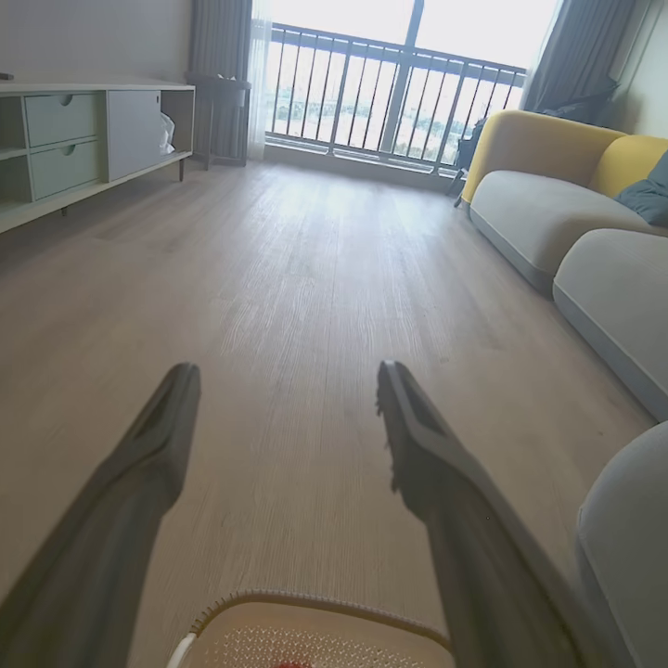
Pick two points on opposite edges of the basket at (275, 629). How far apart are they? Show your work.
True size: about 23.6 cm
Edges: (190, 629), (432, 629)
Size in the image = 432 - 190 = 242 px
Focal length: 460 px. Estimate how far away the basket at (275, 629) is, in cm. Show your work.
Depth = focal length * true size / size in the image = 460 * 23.6 / 242 = 44.9 cm
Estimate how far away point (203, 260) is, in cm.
165.5
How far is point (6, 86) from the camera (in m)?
1.097
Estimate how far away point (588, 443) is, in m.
1.034
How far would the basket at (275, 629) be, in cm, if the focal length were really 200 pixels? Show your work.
Depth = focal length * true size / size in the image = 200 * 23.6 / 242 = 19.5 cm
